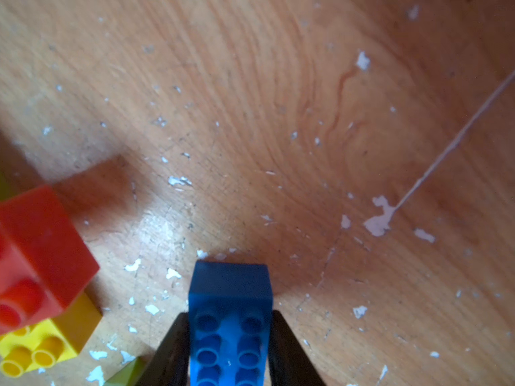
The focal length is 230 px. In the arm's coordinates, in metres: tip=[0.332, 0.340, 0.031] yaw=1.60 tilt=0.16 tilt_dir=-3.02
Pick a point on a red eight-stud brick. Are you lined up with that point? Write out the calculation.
Red eight-stud brick: at (2, 265)
Going straight down, the gripper lands at: (231, 325)
Gap right in the image ≈ -0.059 m
Gap up in the image ≈ 0.043 m
Image right, in the arm's axes = (cos(yaw), sin(yaw)) = (cos(1.60), sin(1.60)) = (-0.029, 1.000)
Image up, in the arm's axes = (-sin(yaw), cos(yaw)) = (-1.000, -0.029)
Move = gap right * image right + gap up * image up = -0.059 * (-0.029, 1.000) + 0.043 * (-1.000, -0.029) = (-0.041, -0.060) m
Goal = tip + move = (0.332, 0.340) + (-0.041, -0.060) = (0.291, 0.280) m
Length of the move = sqrt((-0.041)^2 + (-0.060)^2) = 0.073 m
Lined up (within 0.02 m)? 0.073 >= 0.02, so no
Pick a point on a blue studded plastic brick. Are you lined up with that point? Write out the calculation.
Blue studded plastic brick: at (230, 292)
Going straight down, the gripper lands at: (231, 325)
Gap right in the image ≈ 0.000 m
Gap up in the image ≈ 0.019 m
Image right, in the arm's axes = (cos(yaw), sin(yaw)) = (cos(1.60), sin(1.60)) = (-0.029, 1.000)
Image up, in the arm's axes = (-sin(yaw), cos(yaw)) = (-1.000, -0.029)
Move = gap right * image right + gap up * image up = 0.000 * (-0.029, 1.000) + 0.019 * (-1.000, -0.029) = (-0.019, -0.001) m
Goal = tip + move = (0.332, 0.340) + (-0.019, -0.001) = (0.313, 0.339) m
Length of the move = sqrt((-0.019)^2 + (-0.001)^2) = 0.019 m
Lined up (within 0.02 m)? 0.019 < 0.02, so yes
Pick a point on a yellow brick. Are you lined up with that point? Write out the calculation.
Yellow brick: at (48, 340)
Going straight down, the gripper lands at: (231, 325)
Gap right in the image ≈ -0.075 m
Gap up in the image ≈ -0.004 m
Image right, in the arm's axes = (cos(yaw), sin(yaw)) = (cos(1.60), sin(1.60)) = (-0.029, 1.000)
Image up, in the arm's axes = (-sin(yaw), cos(yaw)) = (-1.000, -0.029)
Move = gap right * image right + gap up * image up = -0.075 * (-0.029, 1.000) + (-0.004) * (-1.000, -0.029) = (0.006, -0.075) m
Goal = tip + move = (0.332, 0.340) + (0.006, -0.075) = (0.338, 0.265) m
Length of the move = sqrt(0.006^2 + (-0.075)^2) = 0.075 m
Lined up (within 0.02 m)? 0.075 >= 0.02, so no
